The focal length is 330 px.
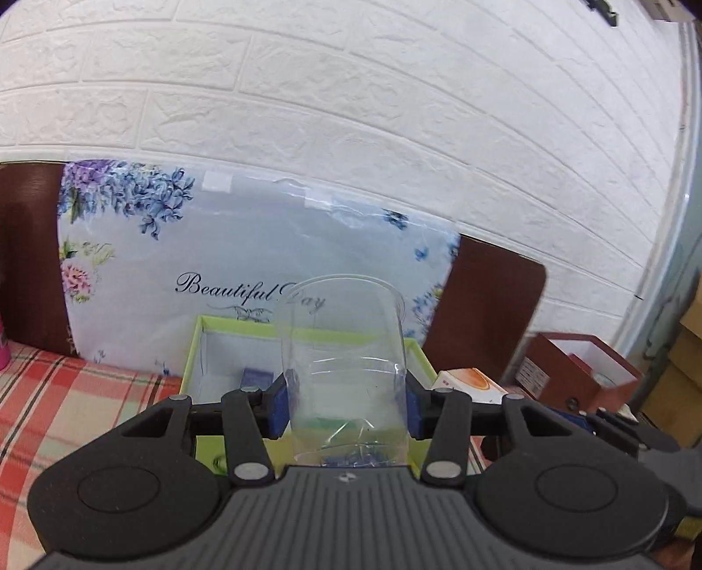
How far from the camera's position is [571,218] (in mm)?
459

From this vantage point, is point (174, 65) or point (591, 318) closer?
point (174, 65)

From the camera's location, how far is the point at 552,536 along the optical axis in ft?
0.116

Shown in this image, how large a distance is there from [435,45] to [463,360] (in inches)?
18.01

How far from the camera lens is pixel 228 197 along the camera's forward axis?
1.000ft

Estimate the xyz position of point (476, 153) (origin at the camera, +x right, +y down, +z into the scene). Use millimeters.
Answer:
(169, -186, 371)

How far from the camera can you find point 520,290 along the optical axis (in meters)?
0.465

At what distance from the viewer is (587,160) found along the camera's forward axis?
1.365ft

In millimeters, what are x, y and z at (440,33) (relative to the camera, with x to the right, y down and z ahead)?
(114, -319, 286)

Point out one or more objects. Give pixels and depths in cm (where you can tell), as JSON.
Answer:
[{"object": "open light-green box", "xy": [193, 360], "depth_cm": 29.0}, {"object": "clear plastic cup", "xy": [342, 351]}, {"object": "dark red open box", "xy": [579, 373], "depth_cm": 43.3}, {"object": "flowered packaged pillow", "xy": [241, 263], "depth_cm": 33.9}, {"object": "red plaid cloth", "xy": [66, 395]}]

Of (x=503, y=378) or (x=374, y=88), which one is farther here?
(x=503, y=378)

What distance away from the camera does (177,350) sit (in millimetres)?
364

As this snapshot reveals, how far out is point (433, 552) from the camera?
3.8cm

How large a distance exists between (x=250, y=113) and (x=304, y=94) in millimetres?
60

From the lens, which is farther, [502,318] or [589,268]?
[589,268]

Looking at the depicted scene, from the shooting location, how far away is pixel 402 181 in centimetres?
36.7

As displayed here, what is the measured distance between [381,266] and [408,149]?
5.69 inches

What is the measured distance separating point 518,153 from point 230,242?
39.8 cm
